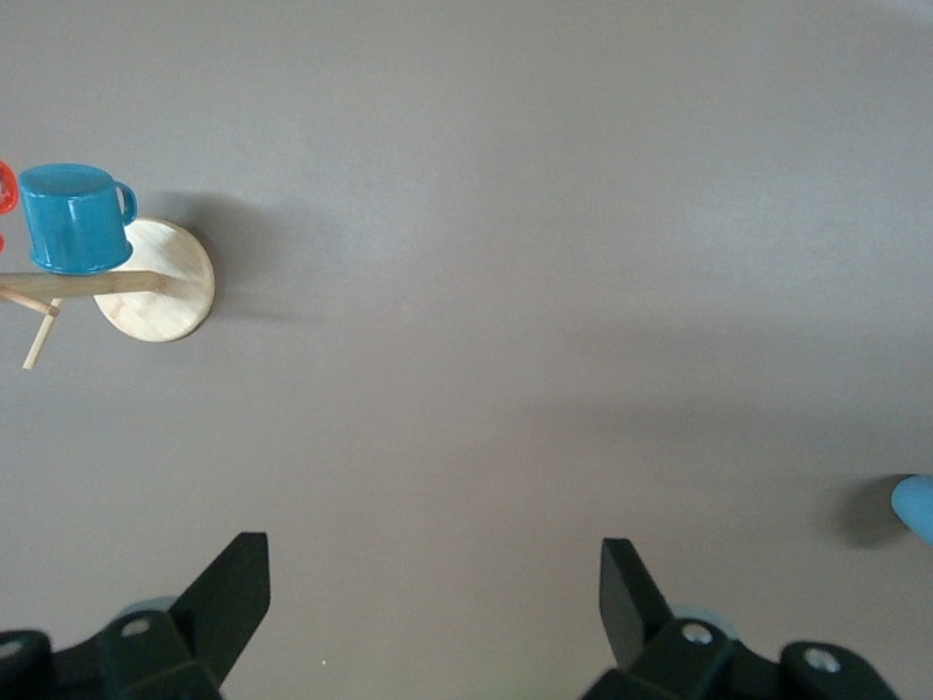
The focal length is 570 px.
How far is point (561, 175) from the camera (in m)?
0.575
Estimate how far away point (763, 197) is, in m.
0.574
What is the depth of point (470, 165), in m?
0.575
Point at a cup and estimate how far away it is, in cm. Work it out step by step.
Position in the image: (76, 215)
Edge pixels: (77, 165), (77, 274)
Size in pixels = 274 - 165 = 109 px
Actual size ≈ 8.9 cm
Depth = focal length · actual size / size in pixels = 570 · 8.9 / 109 = 46.5 cm
